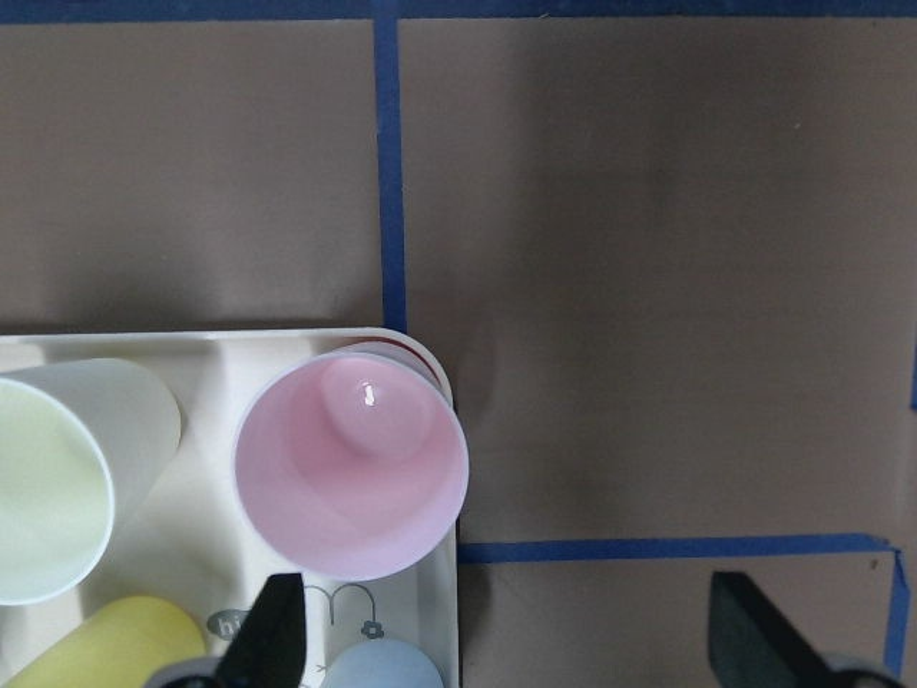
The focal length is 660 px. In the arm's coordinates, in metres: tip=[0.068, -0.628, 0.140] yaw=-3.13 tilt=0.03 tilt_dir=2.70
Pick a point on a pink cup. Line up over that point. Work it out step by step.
Pink cup: pixel (351, 450)
Spot straight below the gripper: (482, 433)
Gap right in the image ≈ -0.059 m
Gap up in the image ≈ -0.004 m
Image right, in the arm's axes = (cos(yaw), sin(yaw)) = (cos(-3.13), sin(-3.13)) = (-1.000, -0.012)
Image up, in the arm's axes = (-sin(yaw), cos(yaw)) = (0.012, -1.000)
Move = gap right * image right + gap up * image up = -0.059 * (-1.000, -0.012) + (-0.004) * (0.012, -1.000) = (0.059, 0.005) m
Goal = tip + move = (0.068, -0.628) + (0.059, 0.005) = (0.127, -0.623) m
Distance to move = sqrt(0.059^2 + 0.005^2) = 0.059 m
Lined up already (within 0.02 m)? 0.059 >= 0.02, so no
